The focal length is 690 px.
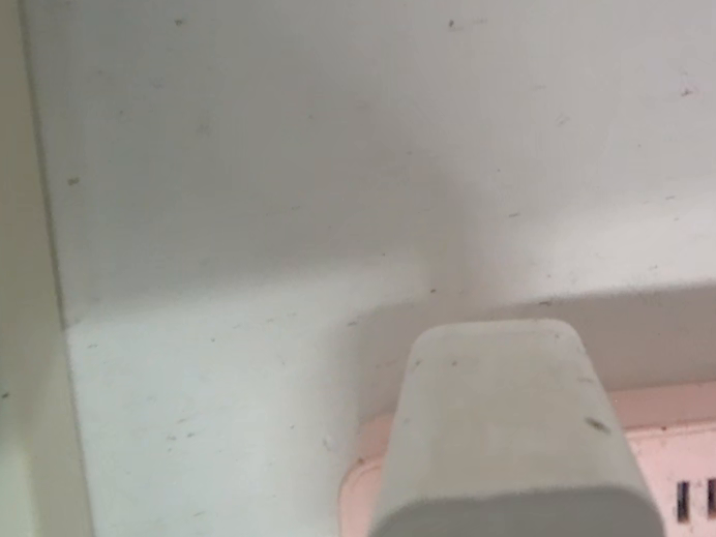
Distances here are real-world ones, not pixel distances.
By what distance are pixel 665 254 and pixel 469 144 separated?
0.05 metres

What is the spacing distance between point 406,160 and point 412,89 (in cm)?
1.4

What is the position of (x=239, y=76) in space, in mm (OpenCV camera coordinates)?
(-21, -36, 151)

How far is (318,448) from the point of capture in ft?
0.53

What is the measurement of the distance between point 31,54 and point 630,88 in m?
0.12

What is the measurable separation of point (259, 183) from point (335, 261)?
0.02 metres

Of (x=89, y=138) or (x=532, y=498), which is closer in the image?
(x=532, y=498)

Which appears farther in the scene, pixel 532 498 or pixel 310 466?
pixel 310 466

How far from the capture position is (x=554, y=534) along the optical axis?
6.9 cm

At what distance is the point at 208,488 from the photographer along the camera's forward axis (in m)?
0.17

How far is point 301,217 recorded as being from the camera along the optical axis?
154 mm

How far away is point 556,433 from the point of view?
0.08 meters

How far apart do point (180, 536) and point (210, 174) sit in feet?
0.24

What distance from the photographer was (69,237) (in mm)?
159

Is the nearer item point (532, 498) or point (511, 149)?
point (532, 498)

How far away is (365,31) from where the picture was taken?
0.483ft

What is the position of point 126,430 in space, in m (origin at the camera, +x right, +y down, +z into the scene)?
(-0.044, 0.031, 0.165)

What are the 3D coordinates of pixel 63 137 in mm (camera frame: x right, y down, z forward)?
(-53, -24, 156)

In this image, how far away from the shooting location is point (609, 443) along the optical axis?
0.251 feet

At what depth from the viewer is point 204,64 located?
0.497 feet

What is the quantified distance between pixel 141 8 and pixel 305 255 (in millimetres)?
54
